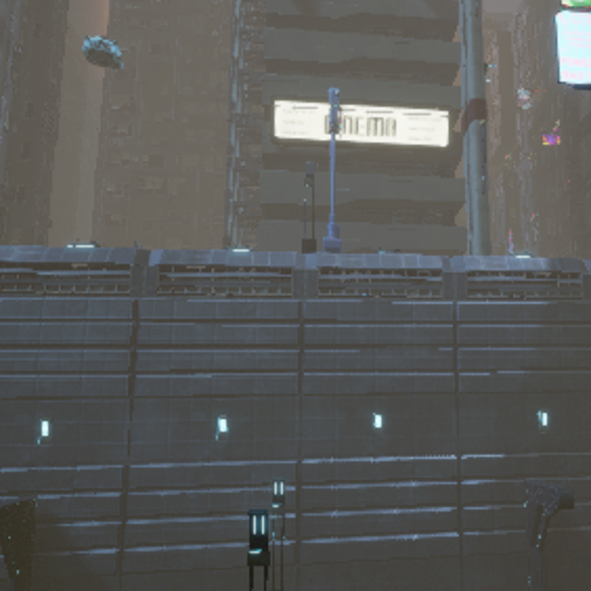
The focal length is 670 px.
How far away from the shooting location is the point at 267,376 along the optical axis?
2577cm

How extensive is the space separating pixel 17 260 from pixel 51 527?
9.69m

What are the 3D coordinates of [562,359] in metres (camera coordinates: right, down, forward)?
(10.80, 2.58, 25.45)

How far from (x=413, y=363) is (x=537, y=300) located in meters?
5.92

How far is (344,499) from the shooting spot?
24.8 metres

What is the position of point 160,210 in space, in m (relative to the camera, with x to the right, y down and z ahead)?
(-12.41, -8.32, 69.45)

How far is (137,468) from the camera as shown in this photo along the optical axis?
25319mm

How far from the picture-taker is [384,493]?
24774mm

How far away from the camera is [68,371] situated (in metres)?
26.1

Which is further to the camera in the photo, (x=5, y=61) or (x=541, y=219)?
(x=541, y=219)

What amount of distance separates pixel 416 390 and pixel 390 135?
19.3 metres

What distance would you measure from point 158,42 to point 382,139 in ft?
133

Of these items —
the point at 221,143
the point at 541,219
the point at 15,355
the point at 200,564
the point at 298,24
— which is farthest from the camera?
the point at 221,143

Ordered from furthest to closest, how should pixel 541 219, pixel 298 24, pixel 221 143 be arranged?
pixel 221 143, pixel 541 219, pixel 298 24

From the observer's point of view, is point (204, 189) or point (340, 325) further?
point (204, 189)

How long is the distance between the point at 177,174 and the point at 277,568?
48654mm

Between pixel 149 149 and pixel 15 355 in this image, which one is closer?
pixel 15 355

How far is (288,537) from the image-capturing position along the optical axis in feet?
80.9

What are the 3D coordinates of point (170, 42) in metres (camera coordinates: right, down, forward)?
(-11.79, -25.53, 71.50)

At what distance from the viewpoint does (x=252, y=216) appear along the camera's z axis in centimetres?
4346

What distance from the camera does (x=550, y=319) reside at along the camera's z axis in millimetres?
25768

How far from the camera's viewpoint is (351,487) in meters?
24.9

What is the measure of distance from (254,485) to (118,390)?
5.95 m
